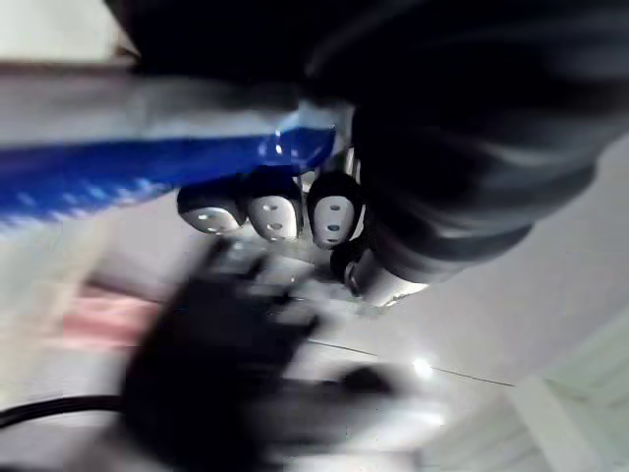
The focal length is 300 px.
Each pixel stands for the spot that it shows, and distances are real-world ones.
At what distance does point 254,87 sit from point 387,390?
0.555ft

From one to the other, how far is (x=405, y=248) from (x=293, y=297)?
0.423ft

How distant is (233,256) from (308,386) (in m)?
0.09

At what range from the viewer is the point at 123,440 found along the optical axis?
143mm

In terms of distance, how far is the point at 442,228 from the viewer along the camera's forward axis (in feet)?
0.24

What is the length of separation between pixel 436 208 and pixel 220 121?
0.05 metres

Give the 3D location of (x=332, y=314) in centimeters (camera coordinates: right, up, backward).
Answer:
(0.8, -4.9, -21.5)

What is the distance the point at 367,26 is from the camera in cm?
4.9

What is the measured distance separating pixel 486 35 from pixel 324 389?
0.527 feet

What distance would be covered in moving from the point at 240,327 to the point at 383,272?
105mm

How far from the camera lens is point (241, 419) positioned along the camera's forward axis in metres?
0.15

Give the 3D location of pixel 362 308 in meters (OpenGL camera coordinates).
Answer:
(0.032, -0.048, -0.231)

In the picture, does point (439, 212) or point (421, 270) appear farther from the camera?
point (421, 270)

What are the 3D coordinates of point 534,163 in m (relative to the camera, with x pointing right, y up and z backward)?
(0.040, 0.015, -0.056)

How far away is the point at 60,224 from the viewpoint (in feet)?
1.59

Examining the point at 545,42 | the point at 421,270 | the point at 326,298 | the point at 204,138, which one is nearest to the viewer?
the point at 545,42

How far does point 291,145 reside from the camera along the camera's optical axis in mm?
74

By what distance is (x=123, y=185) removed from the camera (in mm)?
60

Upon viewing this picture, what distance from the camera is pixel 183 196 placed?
0.297ft

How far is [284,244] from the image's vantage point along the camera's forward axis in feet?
0.59

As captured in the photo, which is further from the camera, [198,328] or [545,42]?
[198,328]

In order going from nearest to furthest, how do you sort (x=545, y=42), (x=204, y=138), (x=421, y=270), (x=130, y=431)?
(x=545, y=42), (x=204, y=138), (x=421, y=270), (x=130, y=431)

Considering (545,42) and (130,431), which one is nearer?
(545,42)
